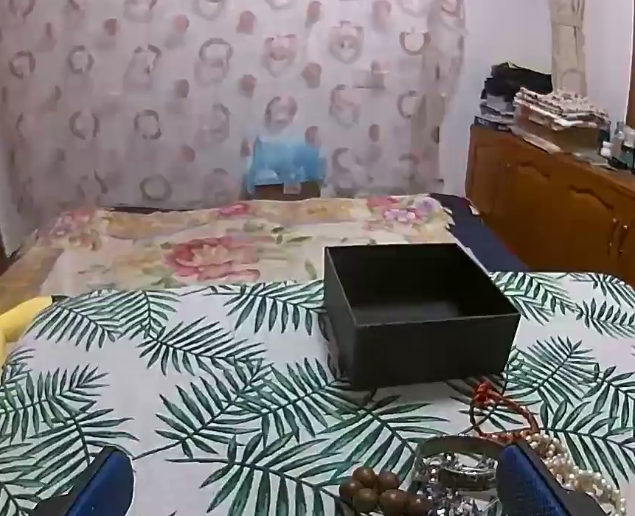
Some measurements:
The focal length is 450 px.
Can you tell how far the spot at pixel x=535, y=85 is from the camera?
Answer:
roughly 192.0 centimeters
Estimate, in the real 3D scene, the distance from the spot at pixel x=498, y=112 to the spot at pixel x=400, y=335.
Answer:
roughly 212.6 centimeters
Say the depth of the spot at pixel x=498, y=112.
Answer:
roughly 207.5 centimeters
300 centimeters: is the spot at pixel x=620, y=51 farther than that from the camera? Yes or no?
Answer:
no
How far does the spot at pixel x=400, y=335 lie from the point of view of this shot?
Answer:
roughly 29.7 centimeters
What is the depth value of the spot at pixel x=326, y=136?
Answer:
roughly 218.5 centimeters
